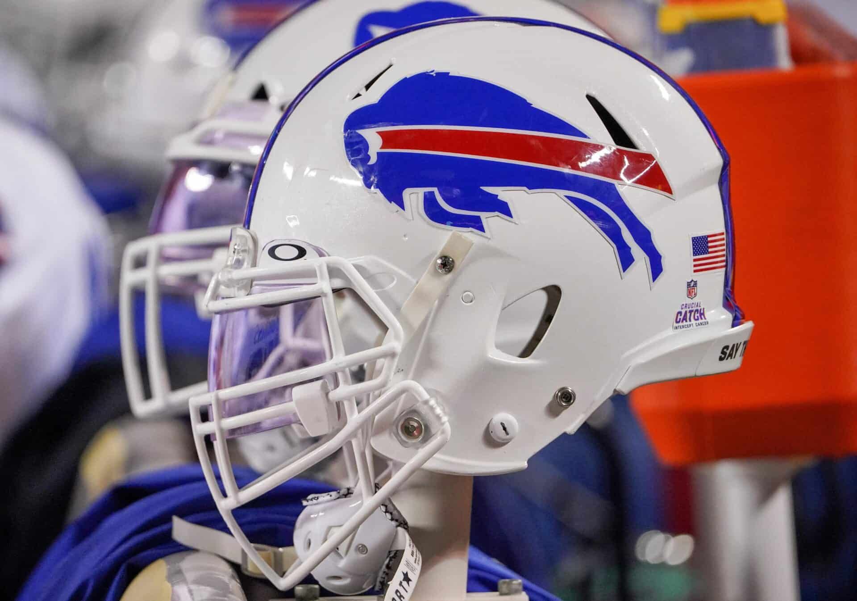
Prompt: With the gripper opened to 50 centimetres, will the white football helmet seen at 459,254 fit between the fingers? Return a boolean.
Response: True

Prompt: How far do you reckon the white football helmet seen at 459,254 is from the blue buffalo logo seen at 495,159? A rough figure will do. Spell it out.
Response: Six centimetres.

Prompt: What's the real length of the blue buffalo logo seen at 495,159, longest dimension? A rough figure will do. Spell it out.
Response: Twenty centimetres.

